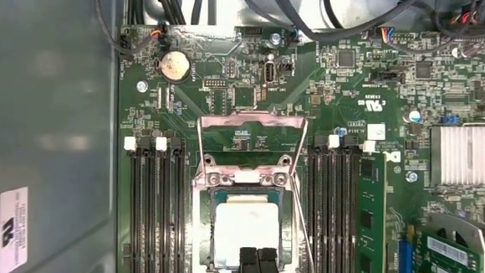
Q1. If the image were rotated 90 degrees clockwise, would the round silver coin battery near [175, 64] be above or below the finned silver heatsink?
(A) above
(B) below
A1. (A)

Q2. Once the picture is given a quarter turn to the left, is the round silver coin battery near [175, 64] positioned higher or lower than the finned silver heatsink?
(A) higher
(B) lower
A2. (B)

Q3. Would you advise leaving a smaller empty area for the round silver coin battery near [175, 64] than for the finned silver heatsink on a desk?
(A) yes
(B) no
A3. (A)

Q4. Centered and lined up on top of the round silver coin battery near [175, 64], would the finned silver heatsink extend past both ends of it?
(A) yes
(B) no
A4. (A)

